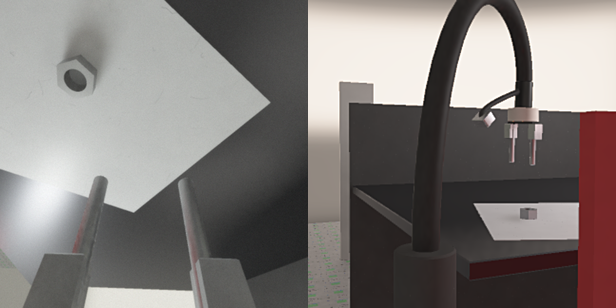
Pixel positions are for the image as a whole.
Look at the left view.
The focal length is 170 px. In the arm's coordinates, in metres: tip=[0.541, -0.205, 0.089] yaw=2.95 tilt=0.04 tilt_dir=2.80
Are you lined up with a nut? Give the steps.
Nut: at (70, 83)
Where the gripper would land: (141, 112)
Error right in the image: about -0.084 m
Error up in the image: about 0.043 m
Image right, in the arm's axes = (cos(yaw), sin(yaw)) = (cos(2.95), sin(2.95)) = (-0.982, 0.190)
Image up, in the arm's axes = (-sin(yaw), cos(yaw)) = (-0.190, -0.982)
Move = error right * image right + error up * image up = -0.084 * (-0.982, 0.190) + 0.043 * (-0.190, -0.982) = (0.074, -0.058) m
New position = tip + move = (0.541, -0.205) + (0.074, -0.058) = (0.615, -0.263) m
Distance to move = sqrt(0.074^2 + (-0.058)^2) = 0.094 m
Lined up (within 0.02 m)? 0.094 >= 0.02, so no
